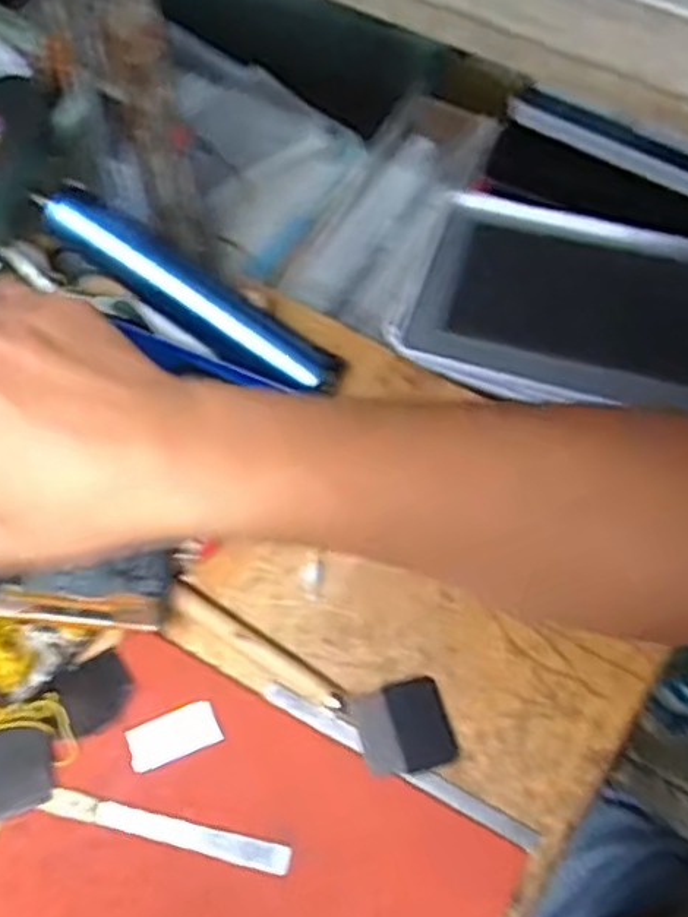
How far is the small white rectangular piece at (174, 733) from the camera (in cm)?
41.4
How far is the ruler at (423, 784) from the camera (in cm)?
39.9
